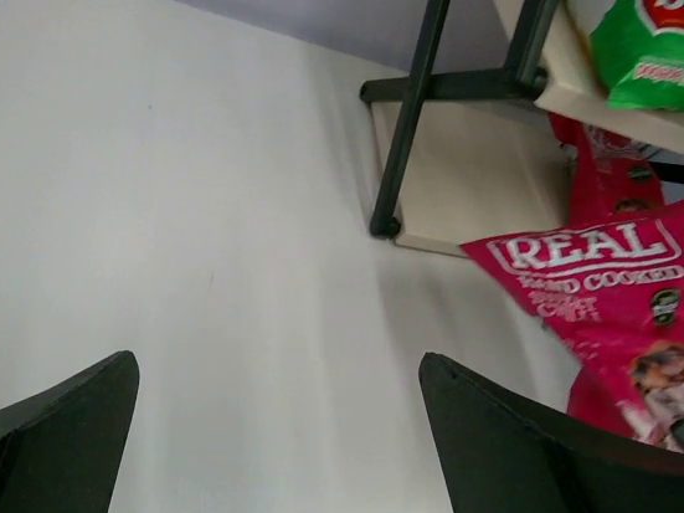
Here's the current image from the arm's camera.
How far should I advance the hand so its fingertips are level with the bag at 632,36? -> 290 millimetres
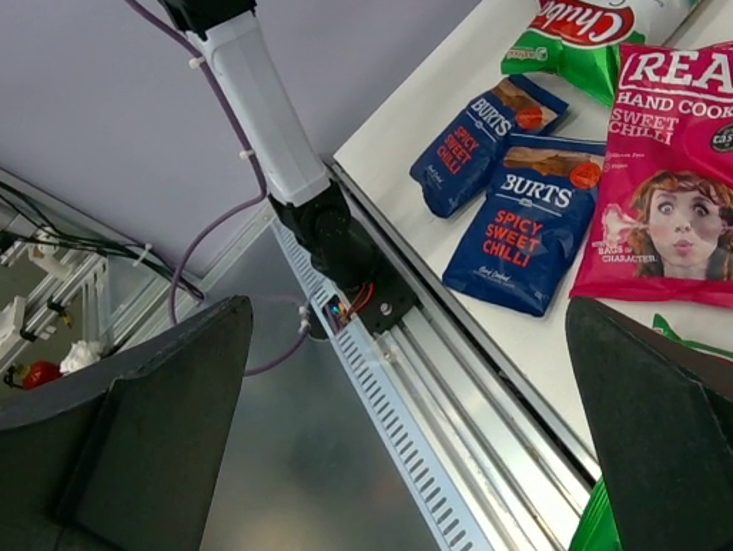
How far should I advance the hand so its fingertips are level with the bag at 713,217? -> 206 millimetres
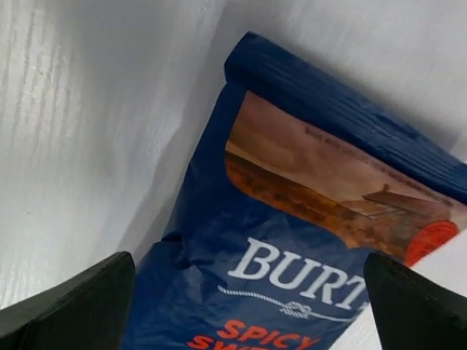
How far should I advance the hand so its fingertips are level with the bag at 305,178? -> 21 millimetres
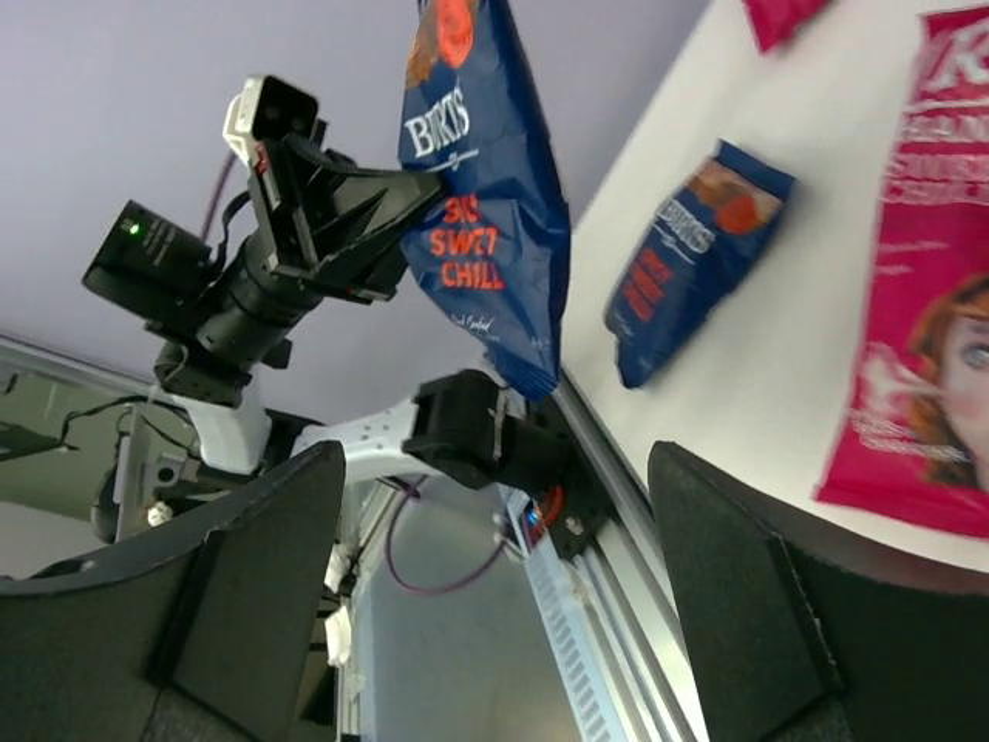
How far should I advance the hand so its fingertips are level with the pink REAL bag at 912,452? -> 67 millimetres
